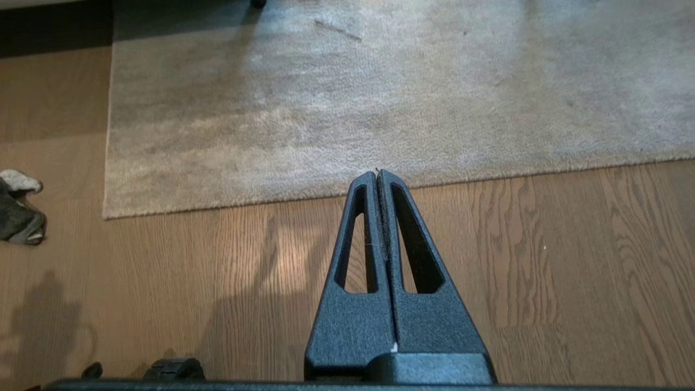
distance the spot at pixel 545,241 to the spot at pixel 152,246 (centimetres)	75.4
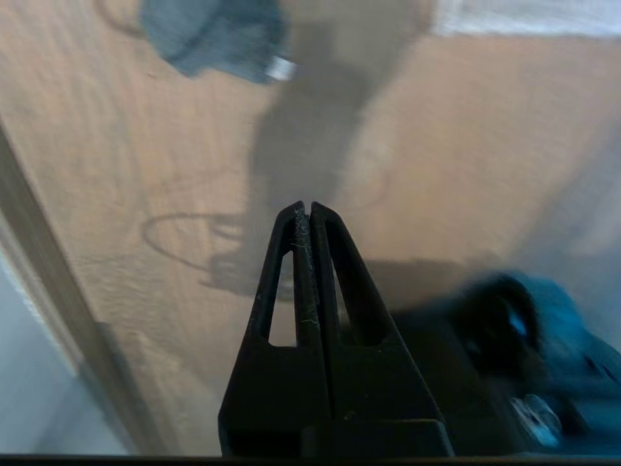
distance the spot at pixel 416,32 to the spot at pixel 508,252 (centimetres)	31.8
